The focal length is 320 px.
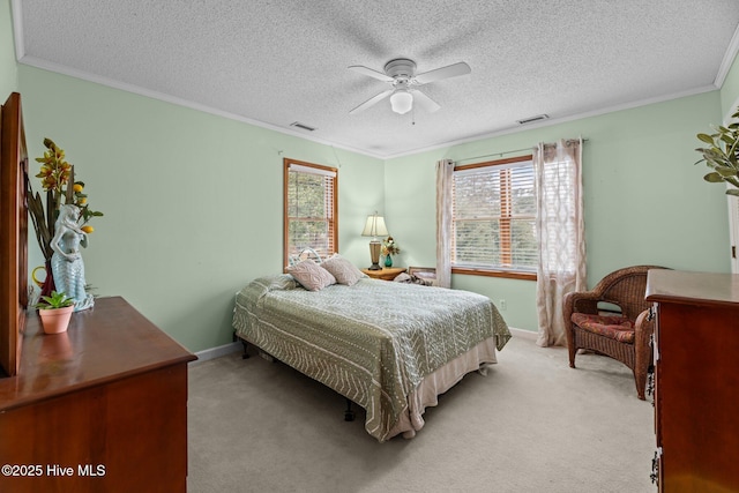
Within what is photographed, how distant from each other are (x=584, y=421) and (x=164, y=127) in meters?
4.27

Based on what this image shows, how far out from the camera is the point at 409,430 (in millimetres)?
2068

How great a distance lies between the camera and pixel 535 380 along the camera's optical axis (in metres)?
2.87

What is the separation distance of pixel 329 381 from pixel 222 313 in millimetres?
1805

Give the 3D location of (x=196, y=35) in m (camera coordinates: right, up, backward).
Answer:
(-1.16, 1.42, -2.17)

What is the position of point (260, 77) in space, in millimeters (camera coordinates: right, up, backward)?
(-932, 1440, -2758)

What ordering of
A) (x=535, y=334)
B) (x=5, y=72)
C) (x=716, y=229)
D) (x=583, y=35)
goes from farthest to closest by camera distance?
1. (x=535, y=334)
2. (x=716, y=229)
3. (x=583, y=35)
4. (x=5, y=72)

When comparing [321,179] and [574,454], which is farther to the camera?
[321,179]

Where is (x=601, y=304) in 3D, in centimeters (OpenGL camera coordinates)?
(244, -61, -341)

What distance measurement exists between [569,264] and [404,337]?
256cm

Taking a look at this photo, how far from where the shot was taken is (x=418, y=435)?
2.12 metres

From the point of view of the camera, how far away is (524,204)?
4059mm

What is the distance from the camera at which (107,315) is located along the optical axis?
1540 mm

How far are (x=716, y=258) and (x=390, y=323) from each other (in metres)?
3.13

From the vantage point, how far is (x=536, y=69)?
2.63m

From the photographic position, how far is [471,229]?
4531 millimetres

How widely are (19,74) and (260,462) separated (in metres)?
3.20

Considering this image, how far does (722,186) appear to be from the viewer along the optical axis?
2893mm

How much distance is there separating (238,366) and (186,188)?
1.86 metres

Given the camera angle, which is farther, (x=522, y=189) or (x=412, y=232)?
(x=412, y=232)

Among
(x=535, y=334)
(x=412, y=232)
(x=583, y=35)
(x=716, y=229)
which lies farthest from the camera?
(x=412, y=232)

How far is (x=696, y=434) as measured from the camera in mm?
892

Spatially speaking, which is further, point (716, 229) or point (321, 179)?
point (321, 179)
